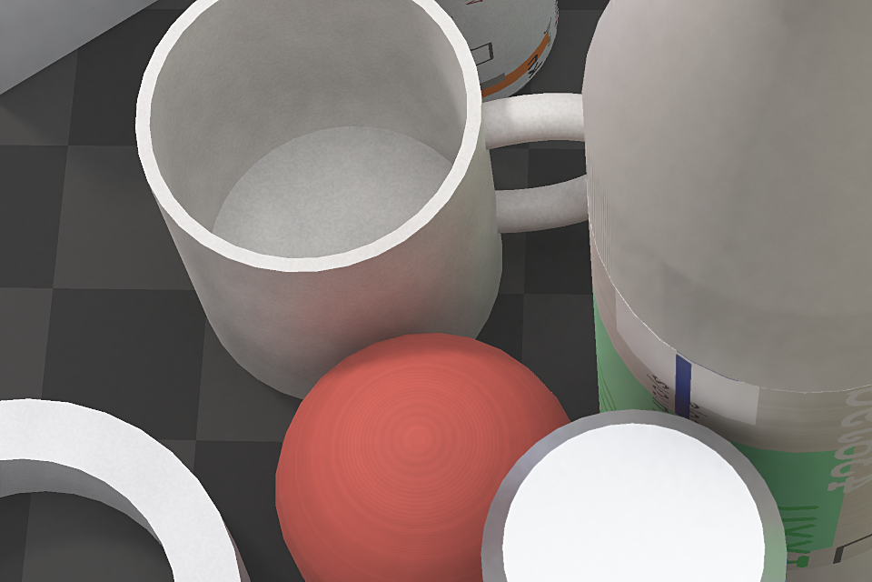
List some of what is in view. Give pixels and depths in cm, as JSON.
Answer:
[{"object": "mug", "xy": [338, 175], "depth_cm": 62.1}]

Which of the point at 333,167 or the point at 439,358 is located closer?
the point at 439,358

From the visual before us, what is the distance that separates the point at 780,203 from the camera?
15.33 inches

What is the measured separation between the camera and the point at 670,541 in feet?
1.464

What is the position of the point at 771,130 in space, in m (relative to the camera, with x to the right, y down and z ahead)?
(0.049, -0.024, 0.380)

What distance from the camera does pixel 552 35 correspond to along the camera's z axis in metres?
0.625

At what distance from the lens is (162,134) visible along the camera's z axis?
21.93 inches

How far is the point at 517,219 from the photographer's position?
0.592m

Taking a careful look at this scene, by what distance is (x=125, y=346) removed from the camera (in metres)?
0.613

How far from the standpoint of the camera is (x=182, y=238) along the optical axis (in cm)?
54.3

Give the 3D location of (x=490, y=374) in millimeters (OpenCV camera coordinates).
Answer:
(11, 17, 541)

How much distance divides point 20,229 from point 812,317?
10.74 inches

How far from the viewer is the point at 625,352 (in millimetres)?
470

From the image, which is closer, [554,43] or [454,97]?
[454,97]

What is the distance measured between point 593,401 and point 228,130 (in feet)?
0.345

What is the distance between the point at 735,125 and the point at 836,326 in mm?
44

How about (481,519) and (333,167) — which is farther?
(333,167)

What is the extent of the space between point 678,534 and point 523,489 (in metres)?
0.028
